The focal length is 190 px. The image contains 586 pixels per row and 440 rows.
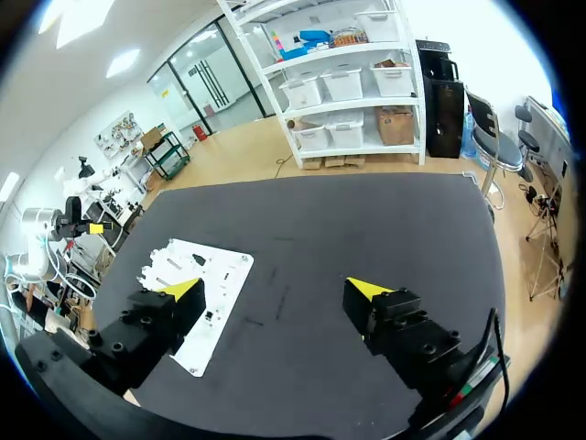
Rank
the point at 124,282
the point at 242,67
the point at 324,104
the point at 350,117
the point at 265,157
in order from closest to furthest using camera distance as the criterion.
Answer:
the point at 124,282 < the point at 324,104 < the point at 350,117 < the point at 265,157 < the point at 242,67

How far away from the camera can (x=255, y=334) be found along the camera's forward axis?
0.852ft

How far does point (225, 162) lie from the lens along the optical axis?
93.01 inches

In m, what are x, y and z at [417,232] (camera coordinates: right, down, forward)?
(0.226, 0.030, 0.265)

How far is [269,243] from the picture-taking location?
374 millimetres

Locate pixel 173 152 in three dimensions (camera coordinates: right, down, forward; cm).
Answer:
(-186.2, -105.5, 283.9)

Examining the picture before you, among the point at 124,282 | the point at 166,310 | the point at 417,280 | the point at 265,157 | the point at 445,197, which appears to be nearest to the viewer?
the point at 166,310

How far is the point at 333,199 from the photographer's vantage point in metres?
0.387

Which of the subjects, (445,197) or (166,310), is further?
(445,197)

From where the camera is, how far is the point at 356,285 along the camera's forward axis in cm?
9.0

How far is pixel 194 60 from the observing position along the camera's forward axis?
7.635 ft

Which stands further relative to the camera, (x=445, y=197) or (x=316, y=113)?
(x=316, y=113)

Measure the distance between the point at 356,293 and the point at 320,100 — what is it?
1.416 meters

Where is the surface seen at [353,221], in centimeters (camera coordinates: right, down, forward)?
(12.9, 1.3, 33.3)

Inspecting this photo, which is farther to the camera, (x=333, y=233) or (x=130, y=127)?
(x=130, y=127)

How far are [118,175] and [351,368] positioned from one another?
13.790ft

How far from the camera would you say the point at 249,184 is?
21.30 inches

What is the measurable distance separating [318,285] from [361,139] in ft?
4.335

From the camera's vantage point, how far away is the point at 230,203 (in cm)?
51.5

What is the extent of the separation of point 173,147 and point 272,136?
5.987 feet

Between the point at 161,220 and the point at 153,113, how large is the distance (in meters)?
3.957

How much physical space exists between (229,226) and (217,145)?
9.764 ft

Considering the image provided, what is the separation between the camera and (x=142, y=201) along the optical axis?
309.6cm
